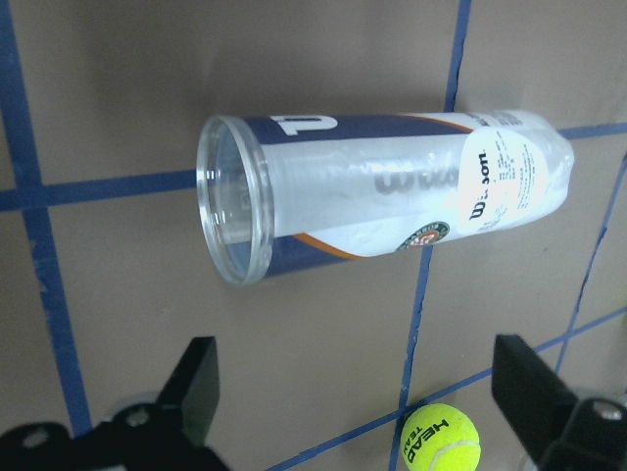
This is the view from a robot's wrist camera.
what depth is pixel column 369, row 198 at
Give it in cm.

Its depth is about 19.8 centimeters.

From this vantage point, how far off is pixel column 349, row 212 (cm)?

Looks like 19.4 centimeters.

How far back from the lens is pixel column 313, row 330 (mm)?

I'd estimate 314 millimeters.

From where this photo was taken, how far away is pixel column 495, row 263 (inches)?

Looks like 15.5 inches.

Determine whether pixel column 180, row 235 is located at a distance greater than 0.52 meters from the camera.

Nope.

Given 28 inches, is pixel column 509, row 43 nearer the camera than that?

Yep.

